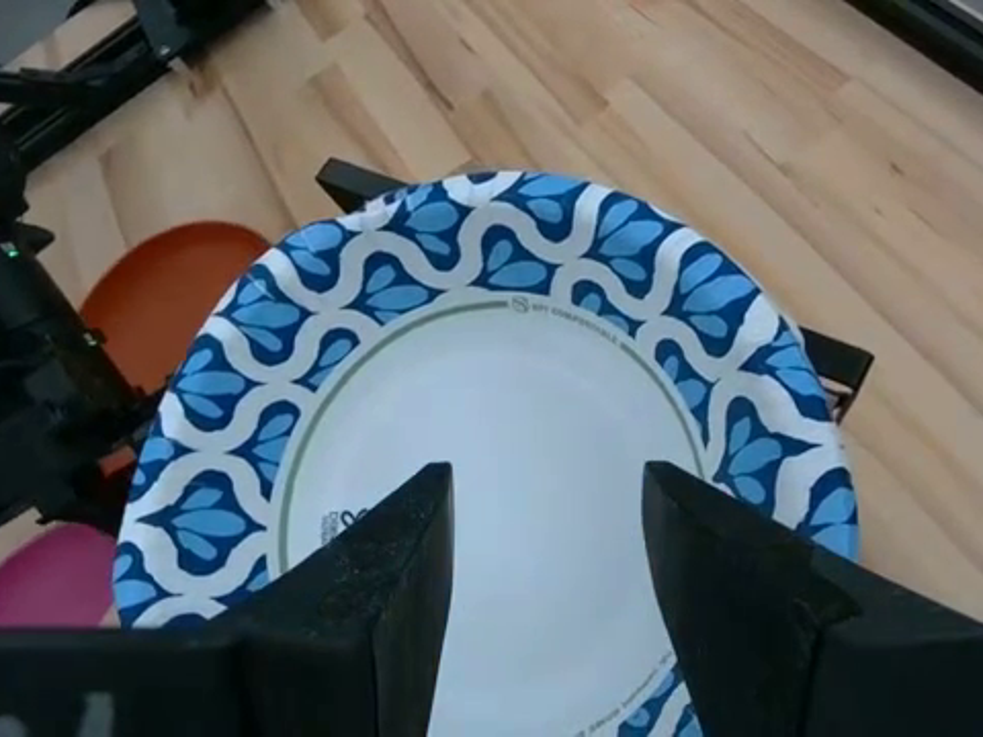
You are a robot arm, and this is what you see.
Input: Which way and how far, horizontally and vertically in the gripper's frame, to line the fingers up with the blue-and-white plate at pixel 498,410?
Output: Left by 0.9 cm and down by 2.8 cm
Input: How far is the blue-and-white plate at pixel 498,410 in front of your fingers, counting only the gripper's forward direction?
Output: 9.4 cm
